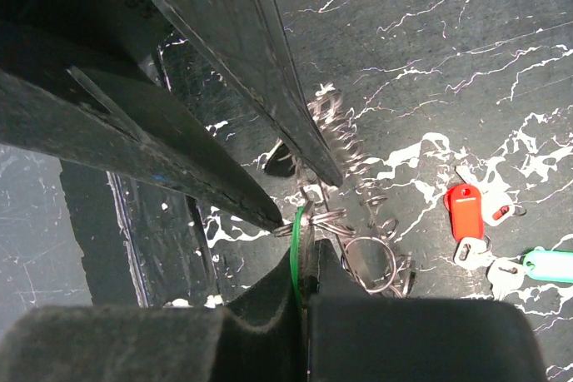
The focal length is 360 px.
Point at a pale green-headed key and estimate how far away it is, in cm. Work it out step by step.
Position in the image: (557, 267)
Edge pixels: (554, 282), (558, 251)
Apparent span = √((558 - 554)² + (282 - 251)²) = 31 px
True span ≈ 2.3 cm
Distance from the camera = focal length · true span / apparent span = 360 · 2.3 / 31 = 26.7 cm
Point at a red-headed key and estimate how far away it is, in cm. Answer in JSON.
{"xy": [464, 212], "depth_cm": 27.0}
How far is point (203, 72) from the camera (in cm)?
30.7
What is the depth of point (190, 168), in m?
0.099
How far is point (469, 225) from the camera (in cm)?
27.1
